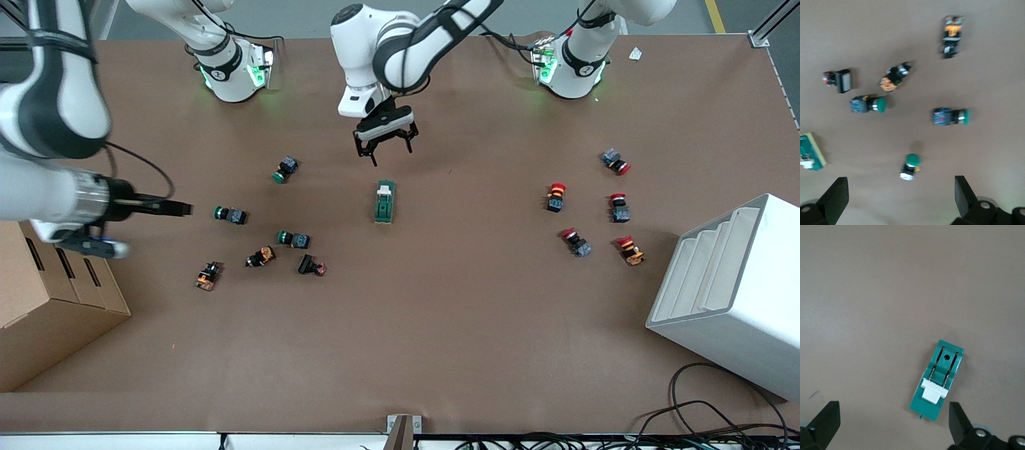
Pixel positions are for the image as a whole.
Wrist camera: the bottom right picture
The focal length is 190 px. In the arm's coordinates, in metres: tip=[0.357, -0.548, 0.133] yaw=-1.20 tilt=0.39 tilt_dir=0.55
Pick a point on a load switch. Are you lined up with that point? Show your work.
Load switch: at (937, 380)
Going straight down, the gripper lands at: (906, 406)
Offset right in the picture ≈ 0.048 m
Offset up in the picture ≈ 0.037 m
Picture right, in the arm's axes = (cos(yaw), sin(yaw)) = (cos(-1.20), sin(-1.20)) = (0.362, -0.932)
Picture up, in the arm's axes = (-sin(yaw), cos(yaw)) = (0.932, 0.362)
Move = offset right × picture right + offset up × picture up = 0.048 × (0.362, -0.932) + 0.037 × (0.932, 0.362) = (0.052, -0.031) m
Goal = tip + move = (0.357, -0.548) + (0.052, -0.031) = (0.409, -0.579) m
Length of the move = √(0.052² + (-0.031)²) = 0.061 m
Lined up (within 0.02 m)? 0.061 ≥ 0.02, so no
